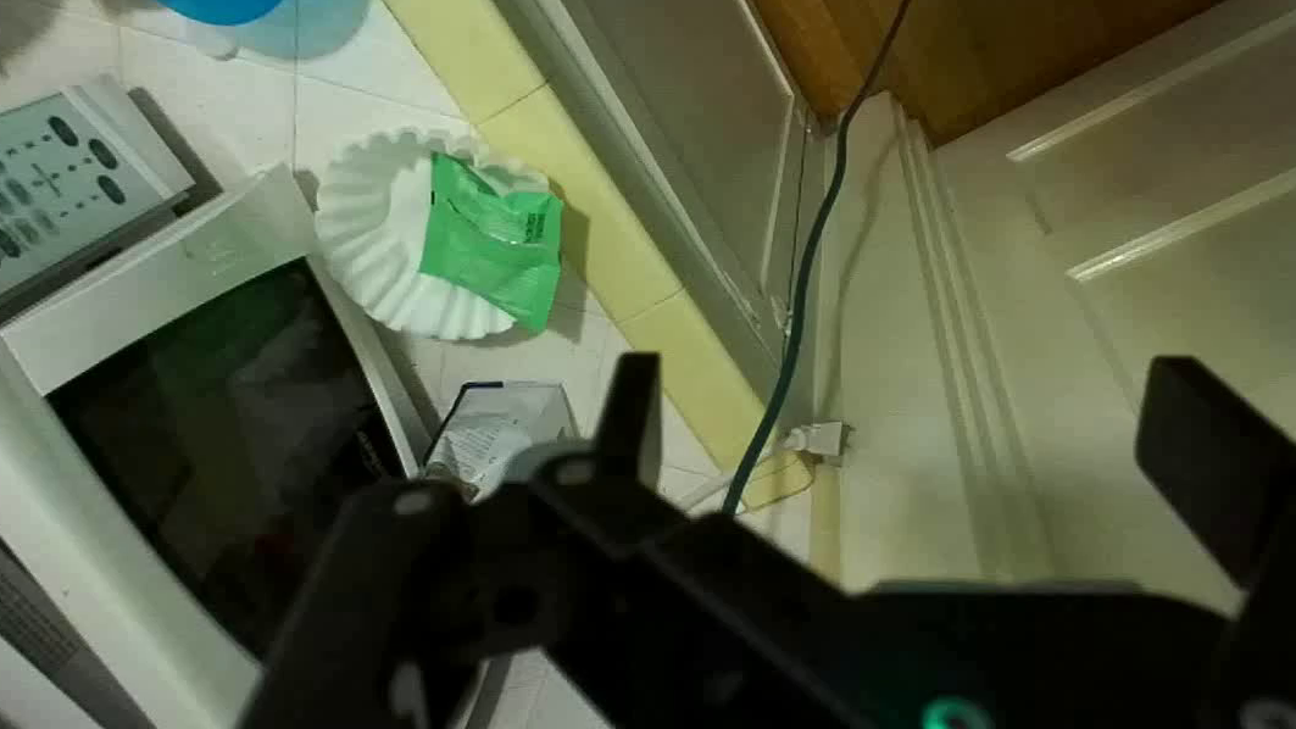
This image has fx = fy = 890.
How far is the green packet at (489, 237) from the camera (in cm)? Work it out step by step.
Actual span ≈ 7.9 cm
Edges: (473, 292), (509, 175)
Apparent span = √((509 − 473)² + (292 − 175)²) = 122 px
Distance = focal length × actual span ÷ apparent span = 890 × 7.9 ÷ 122 = 57.6 cm
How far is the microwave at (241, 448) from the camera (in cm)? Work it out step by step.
Actual span ≈ 23.3 cm
Edges: (33, 574), (389, 359)
Apparent span = √((389 − 33)² + (574 − 359)²) = 416 px
Distance = focal length × actual span ÷ apparent span = 890 × 23.3 ÷ 416 = 49.8 cm
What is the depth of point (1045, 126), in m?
1.26
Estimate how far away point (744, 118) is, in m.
0.93
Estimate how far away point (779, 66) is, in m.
1.30
